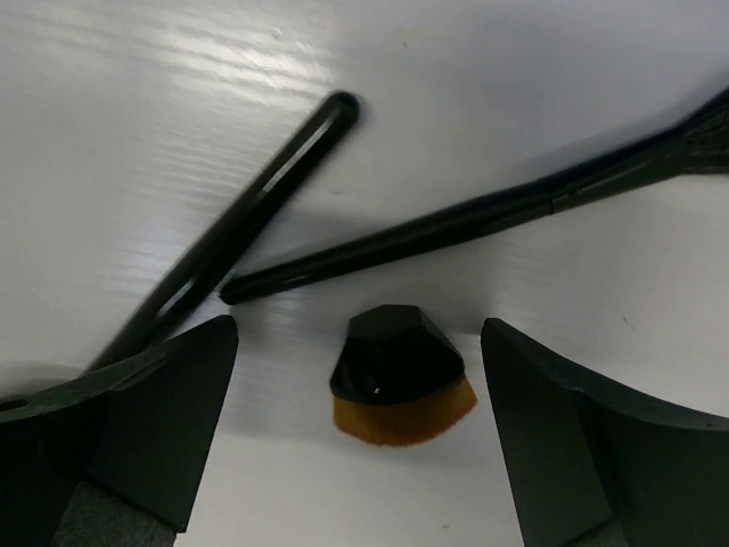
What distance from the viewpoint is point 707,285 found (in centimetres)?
14.7

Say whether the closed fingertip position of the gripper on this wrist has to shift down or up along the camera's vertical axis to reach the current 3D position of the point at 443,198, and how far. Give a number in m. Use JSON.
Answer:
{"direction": "up", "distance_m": 0.041}

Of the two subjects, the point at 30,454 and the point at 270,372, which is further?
the point at 270,372

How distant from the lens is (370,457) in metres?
0.174

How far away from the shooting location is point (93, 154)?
0.132 metres

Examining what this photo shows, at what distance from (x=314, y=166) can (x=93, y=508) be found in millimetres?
92

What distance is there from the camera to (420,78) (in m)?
0.124

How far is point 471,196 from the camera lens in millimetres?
136

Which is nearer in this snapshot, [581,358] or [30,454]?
[30,454]

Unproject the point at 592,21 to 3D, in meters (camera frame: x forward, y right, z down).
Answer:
(0.119, 0.059, -0.067)

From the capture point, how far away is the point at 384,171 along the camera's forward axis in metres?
0.134

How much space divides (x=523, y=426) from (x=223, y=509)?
0.139 m

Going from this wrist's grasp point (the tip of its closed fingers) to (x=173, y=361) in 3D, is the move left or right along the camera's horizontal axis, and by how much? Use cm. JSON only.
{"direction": "left", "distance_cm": 4.1}

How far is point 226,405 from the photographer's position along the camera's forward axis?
0.165 m

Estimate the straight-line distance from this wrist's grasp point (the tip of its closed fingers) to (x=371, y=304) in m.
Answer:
0.009

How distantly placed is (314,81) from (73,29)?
6.6 centimetres

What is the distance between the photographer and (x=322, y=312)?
15.1 centimetres

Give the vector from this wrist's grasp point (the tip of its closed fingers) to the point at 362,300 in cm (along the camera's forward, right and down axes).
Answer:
(0.0, 0.2, -0.9)

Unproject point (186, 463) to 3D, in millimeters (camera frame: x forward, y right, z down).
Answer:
(112, -48, 49)

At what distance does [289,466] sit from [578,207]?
0.465 feet

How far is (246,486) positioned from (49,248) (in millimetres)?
114

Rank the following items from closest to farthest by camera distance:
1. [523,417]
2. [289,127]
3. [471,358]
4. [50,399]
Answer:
[50,399] < [523,417] < [289,127] < [471,358]

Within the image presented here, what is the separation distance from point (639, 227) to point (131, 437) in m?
0.149

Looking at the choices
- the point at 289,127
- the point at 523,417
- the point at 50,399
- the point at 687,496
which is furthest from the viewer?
the point at 289,127

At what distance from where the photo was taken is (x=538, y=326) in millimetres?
153

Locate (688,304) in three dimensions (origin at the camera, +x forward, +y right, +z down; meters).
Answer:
(0.150, 0.106, 0.012)
